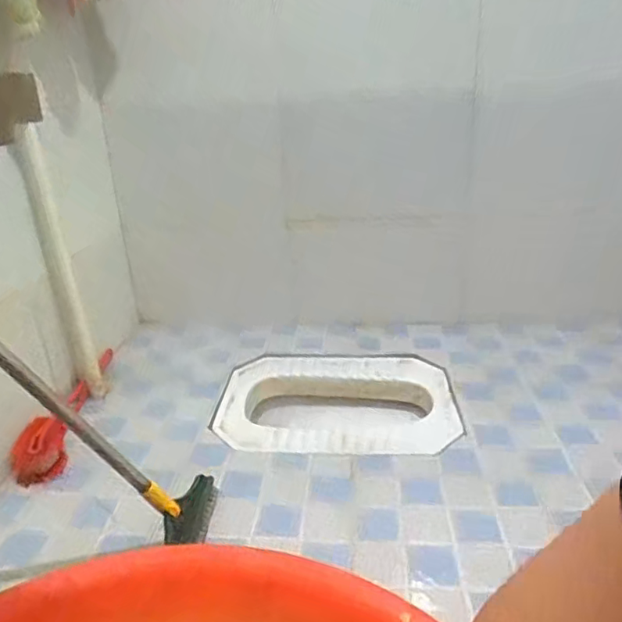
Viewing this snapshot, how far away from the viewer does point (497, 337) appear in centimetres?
139.6

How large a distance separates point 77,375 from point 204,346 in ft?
1.145

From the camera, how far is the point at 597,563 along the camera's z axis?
240 millimetres

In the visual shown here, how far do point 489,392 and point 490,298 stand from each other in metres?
0.331

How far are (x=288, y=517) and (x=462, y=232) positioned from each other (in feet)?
2.462

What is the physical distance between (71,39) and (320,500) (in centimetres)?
99.4

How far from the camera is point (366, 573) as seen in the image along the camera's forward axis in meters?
0.754

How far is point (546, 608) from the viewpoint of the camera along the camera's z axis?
0.788ft

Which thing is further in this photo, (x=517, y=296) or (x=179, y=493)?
(x=517, y=296)

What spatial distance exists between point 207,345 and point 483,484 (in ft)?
2.550

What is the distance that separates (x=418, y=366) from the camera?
1.289 m

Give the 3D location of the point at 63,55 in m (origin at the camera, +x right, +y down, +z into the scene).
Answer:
(-0.495, -0.513, 1.079)

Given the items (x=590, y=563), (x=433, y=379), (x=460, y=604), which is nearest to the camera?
(x=590, y=563)

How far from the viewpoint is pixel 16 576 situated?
0.745 meters

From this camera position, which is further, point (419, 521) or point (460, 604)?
point (419, 521)

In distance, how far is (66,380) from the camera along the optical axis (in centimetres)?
114.7

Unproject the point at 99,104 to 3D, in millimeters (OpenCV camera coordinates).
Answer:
(-479, -469, 1221)

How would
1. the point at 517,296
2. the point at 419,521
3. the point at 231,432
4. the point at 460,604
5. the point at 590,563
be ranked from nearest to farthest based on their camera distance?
the point at 590,563, the point at 460,604, the point at 419,521, the point at 231,432, the point at 517,296

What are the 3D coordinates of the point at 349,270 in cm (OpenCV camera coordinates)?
(10.2, -10.6, 141.9)

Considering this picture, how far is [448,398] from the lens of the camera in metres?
1.118

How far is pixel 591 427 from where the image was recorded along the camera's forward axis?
3.308ft

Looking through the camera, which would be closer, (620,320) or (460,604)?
(460,604)

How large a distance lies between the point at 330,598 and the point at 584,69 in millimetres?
593
